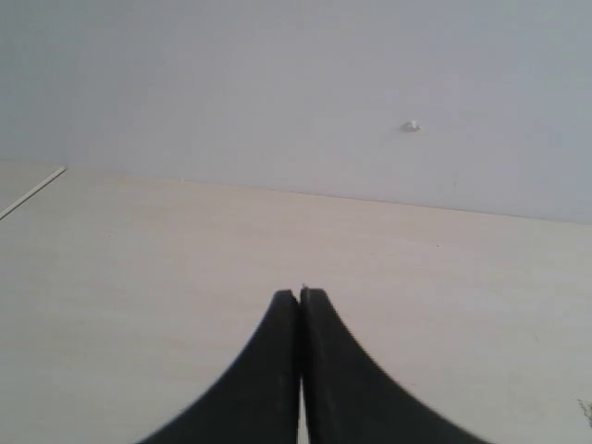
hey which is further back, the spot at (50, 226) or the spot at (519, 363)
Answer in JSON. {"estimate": "spot at (50, 226)"}
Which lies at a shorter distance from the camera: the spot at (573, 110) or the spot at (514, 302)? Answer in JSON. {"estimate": "spot at (514, 302)"}
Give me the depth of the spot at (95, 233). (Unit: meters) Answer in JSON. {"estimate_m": 0.572}
